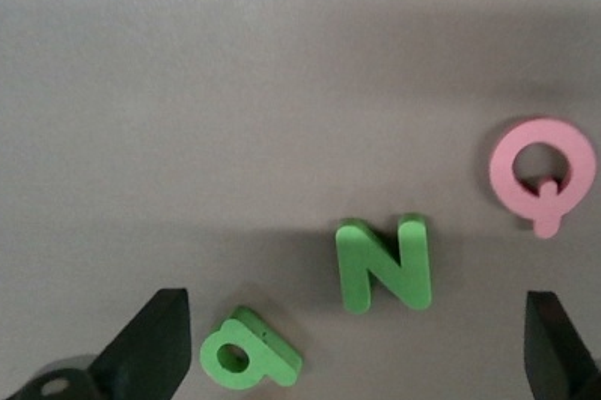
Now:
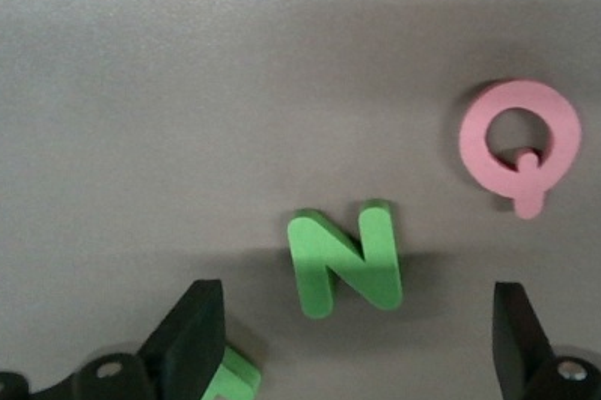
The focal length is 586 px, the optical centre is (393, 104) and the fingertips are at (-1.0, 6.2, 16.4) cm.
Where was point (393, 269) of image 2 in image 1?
[425, 274]
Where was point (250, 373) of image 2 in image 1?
[293, 357]
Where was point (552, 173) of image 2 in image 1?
[569, 200]
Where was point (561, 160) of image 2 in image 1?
[577, 189]
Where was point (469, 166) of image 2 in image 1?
[497, 190]
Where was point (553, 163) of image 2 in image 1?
[570, 191]
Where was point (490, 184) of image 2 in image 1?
[514, 206]
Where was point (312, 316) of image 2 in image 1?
[352, 312]
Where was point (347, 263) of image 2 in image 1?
[385, 268]
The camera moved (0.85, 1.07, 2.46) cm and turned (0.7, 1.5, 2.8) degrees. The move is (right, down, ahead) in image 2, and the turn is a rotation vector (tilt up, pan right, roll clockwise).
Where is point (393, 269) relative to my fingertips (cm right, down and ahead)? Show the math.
Match in image 1: (425, 274)
Lens distortion: small
With the camera's turn undone = (425, 274) rotated by (-0.7, -1.5, -2.8) degrees = (418, 280)
Disparity in x = 418 - 393 = 25 px
Pixels from centre = 418 - 393 = 25 px
Depth = (focal length * move right - pixels from centre * move ahead) / disparity = (586 * 0.85 - 25 * 2.46) / 25 = (498.1 - 61.5) / 25 = 436.6 / 25 = 17.5 cm
Right of the camera = (x - centre x) * depth / focal length = (393 - 393) * 17.5 / 586 = 0.0 cm
Down from the camera = (y - centre y) * depth / focal length = (269 - 104) * 17.5 / 586 = 4.9 cm
Offset = (right, down, depth) - fingertips = (0.0, 4.9, 17.5) - (-1.0, 6.2, 16.4) = (1.0, -1.3, 1.1) cm
Between the fingers? maybe
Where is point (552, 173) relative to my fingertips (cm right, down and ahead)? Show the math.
Match in image 1: (569, 200)
Lens distortion: small
With the camera's turn undone = (569, 200) rotated by (-0.7, -1.5, -2.8) degrees = (557, 198)
Disparity in y = 198 - 173 = 25 px
Pixels from centre = 198 - 104 = 94 px
Depth = (focal length * move down - pixels from centre * move ahead) / disparity = (586 * 1.07 - 94 * 2.46) / 25 = (627.02 - 231.24) / 25 = 395.78 / 25 = 15.8 cm
Right of the camera = (x - centre x) * depth / focal length = (552 - 393) * 15.8 / 586 = 4.3 cm
Down from the camera = (y - centre y) * depth / focal length = (173 - 104) * 15.8 / 586 = 1.9 cm
Offset = (right, down, depth) - fingertips = (4.3, 1.9, 15.8) - (-1.0, 6.2, 16.4) = (5.3, -4.3, -0.6) cm
Between the fingers? no
